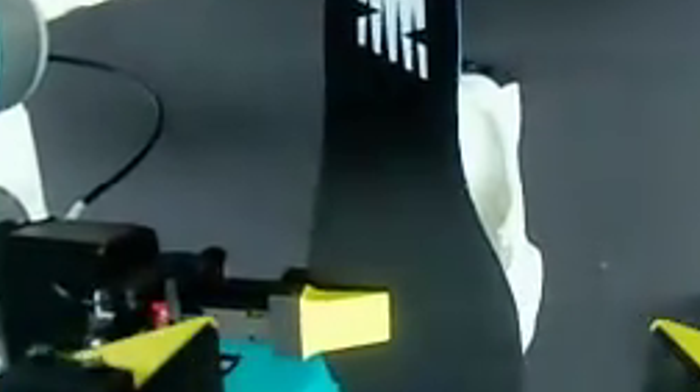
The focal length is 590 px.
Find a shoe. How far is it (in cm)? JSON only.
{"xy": [495, 179], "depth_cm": 49.2}
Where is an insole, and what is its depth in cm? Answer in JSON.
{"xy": [406, 196], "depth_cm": 24.6}
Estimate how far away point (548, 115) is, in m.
0.557
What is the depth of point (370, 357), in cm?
24.7
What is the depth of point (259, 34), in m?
0.585
